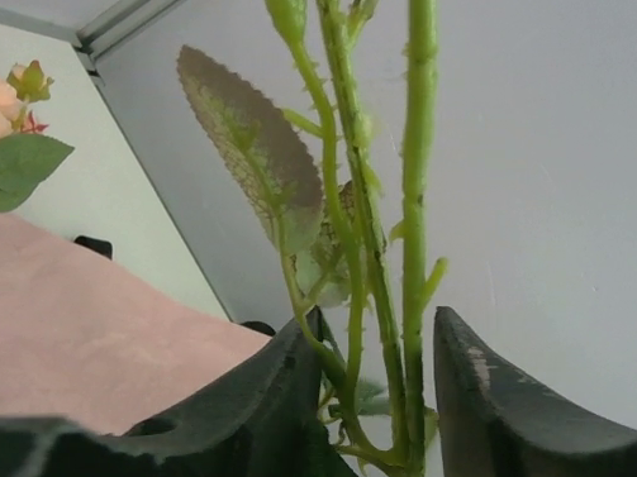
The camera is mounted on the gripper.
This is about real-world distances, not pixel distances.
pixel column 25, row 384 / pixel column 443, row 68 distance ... 19 inches
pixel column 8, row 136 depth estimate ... 14 inches
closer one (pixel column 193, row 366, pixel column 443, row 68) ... pixel column 193, row 366
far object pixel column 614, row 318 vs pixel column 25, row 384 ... pixel column 614, row 318
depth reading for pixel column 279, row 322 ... 28 inches
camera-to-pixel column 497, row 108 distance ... 23 inches
